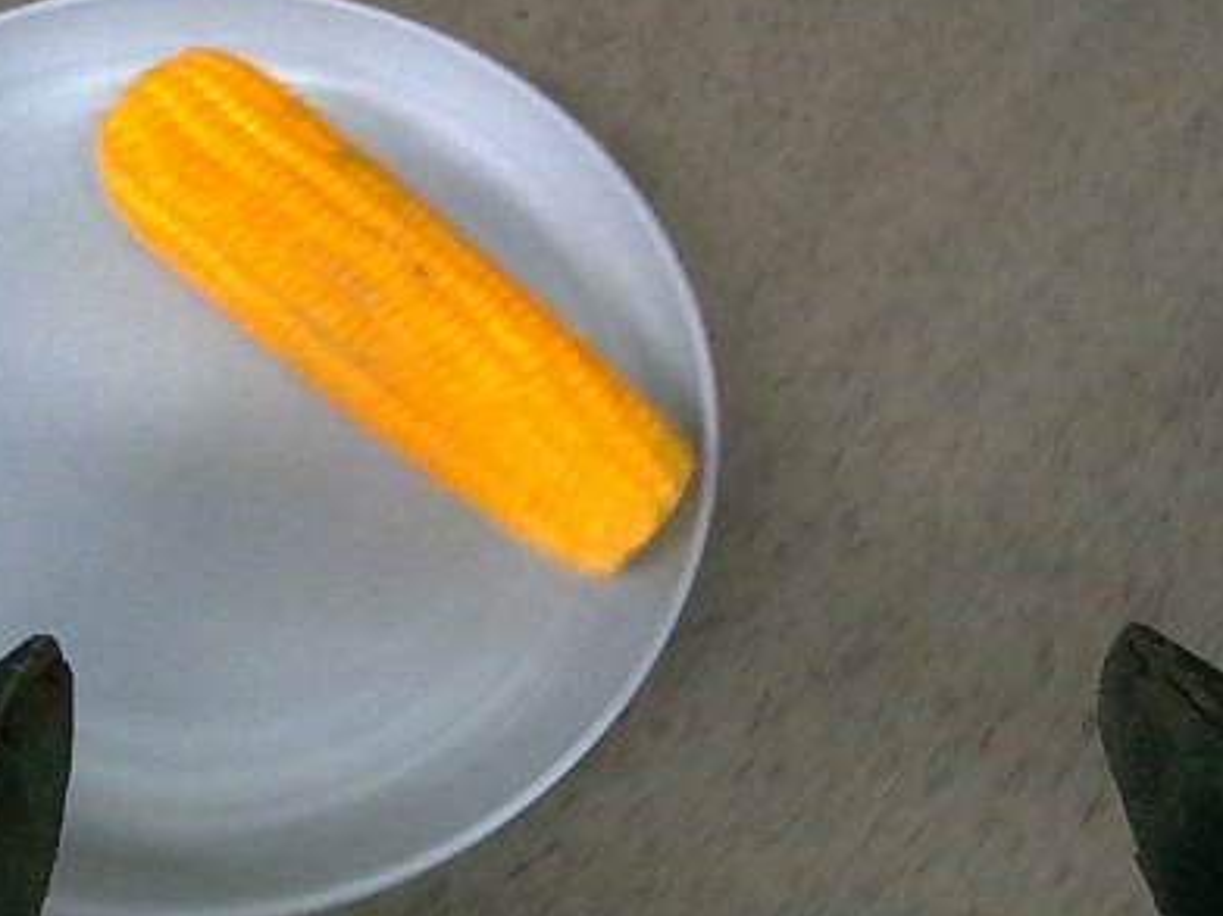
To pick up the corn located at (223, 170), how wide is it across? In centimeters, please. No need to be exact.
4
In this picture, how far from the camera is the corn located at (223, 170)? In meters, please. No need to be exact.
0.27
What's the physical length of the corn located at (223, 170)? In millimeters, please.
150
